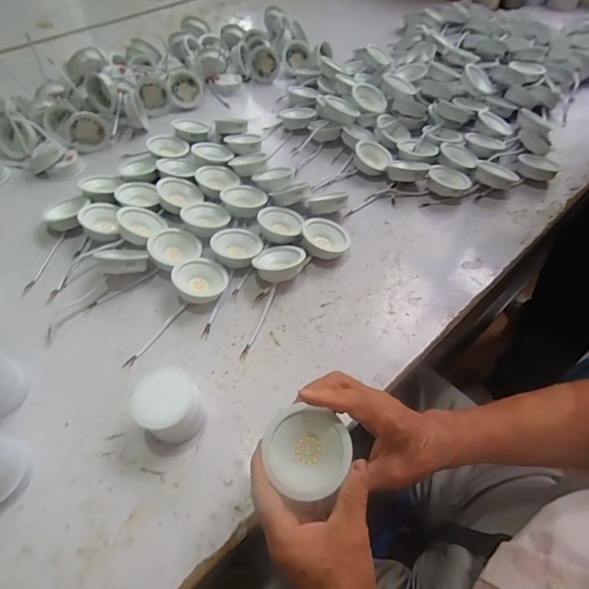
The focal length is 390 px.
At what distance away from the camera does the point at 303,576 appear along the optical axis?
268 millimetres

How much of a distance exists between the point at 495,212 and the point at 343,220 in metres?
0.253

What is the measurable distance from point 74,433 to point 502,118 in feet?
2.936

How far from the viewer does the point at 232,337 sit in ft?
1.621

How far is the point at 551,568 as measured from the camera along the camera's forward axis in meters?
0.258

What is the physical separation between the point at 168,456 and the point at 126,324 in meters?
0.181

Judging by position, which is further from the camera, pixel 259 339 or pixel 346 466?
pixel 259 339

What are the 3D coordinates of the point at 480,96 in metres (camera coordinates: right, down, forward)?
(0.374, -0.399, 0.785)

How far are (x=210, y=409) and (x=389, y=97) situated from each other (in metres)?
0.679

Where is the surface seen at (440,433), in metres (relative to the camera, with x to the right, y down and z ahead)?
(0.128, 0.122, 0.343)

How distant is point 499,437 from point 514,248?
34.5 cm

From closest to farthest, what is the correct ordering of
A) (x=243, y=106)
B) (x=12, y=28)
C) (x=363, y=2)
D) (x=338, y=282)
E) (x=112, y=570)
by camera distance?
(x=112, y=570) → (x=338, y=282) → (x=243, y=106) → (x=12, y=28) → (x=363, y=2)

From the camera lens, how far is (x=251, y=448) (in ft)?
1.350

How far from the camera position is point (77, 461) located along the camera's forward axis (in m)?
0.404

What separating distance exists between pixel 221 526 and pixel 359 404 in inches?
7.57

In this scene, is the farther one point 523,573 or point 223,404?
point 223,404

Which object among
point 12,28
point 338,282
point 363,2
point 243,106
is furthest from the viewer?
point 363,2

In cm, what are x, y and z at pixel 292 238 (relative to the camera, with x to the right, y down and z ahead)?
(-0.3, -8.0, 56.4)

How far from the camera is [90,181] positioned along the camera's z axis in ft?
2.080

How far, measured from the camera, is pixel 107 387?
45.0 cm

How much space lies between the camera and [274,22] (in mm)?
1013

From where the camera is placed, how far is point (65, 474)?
39.6 centimetres

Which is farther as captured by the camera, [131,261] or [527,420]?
[131,261]
